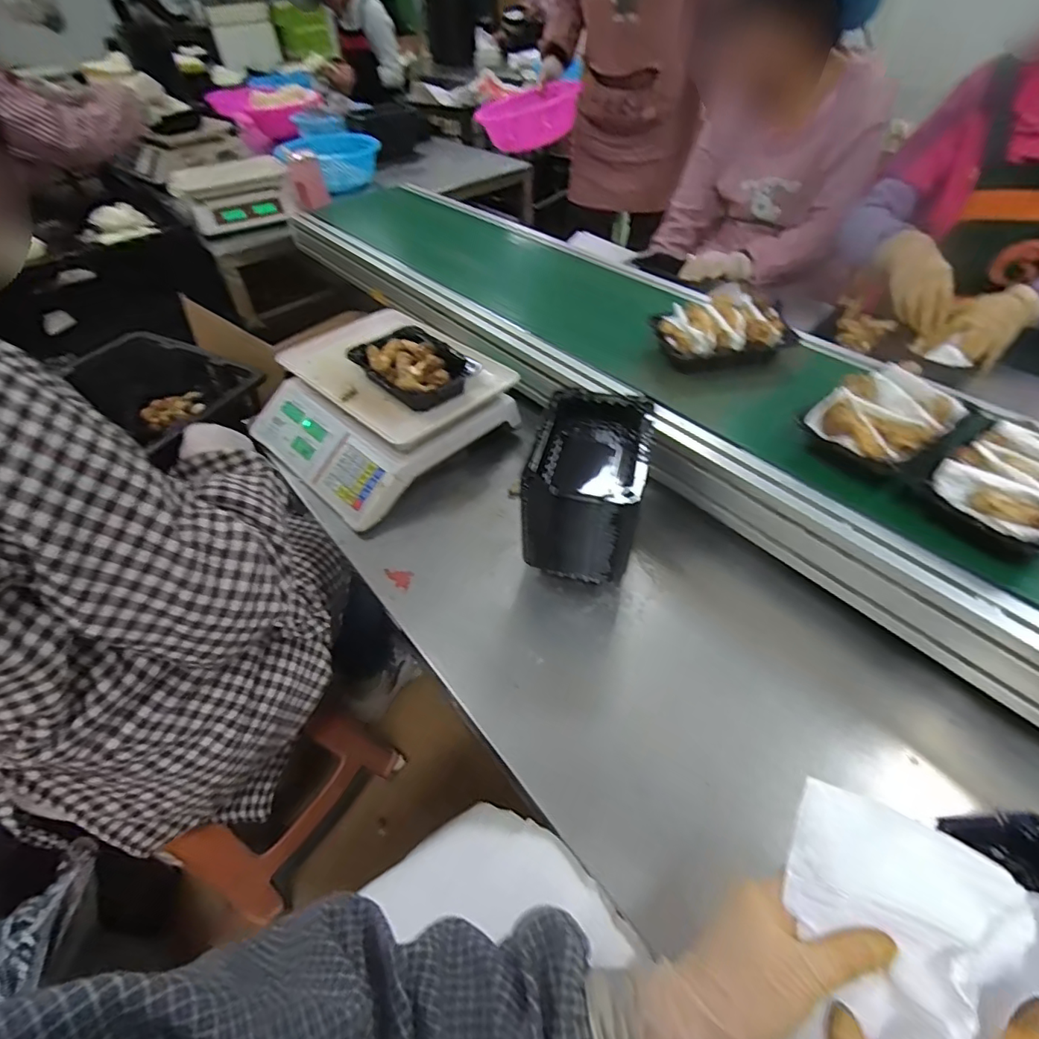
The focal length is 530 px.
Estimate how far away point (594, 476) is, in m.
0.59
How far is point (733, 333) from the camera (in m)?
0.73
